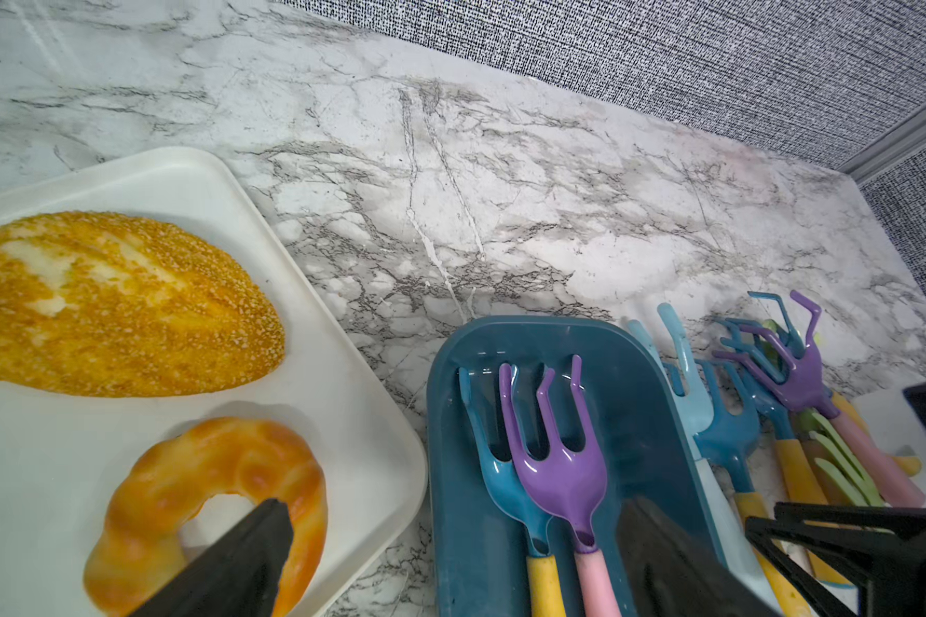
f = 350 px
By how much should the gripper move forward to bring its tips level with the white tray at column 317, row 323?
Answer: 15.5 cm.
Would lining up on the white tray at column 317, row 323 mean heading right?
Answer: No.
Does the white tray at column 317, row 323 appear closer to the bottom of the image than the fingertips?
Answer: No.
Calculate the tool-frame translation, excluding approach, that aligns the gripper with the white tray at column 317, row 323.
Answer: Left 9.2 cm, down 2.6 cm.
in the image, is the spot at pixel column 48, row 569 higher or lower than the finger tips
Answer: Lower.
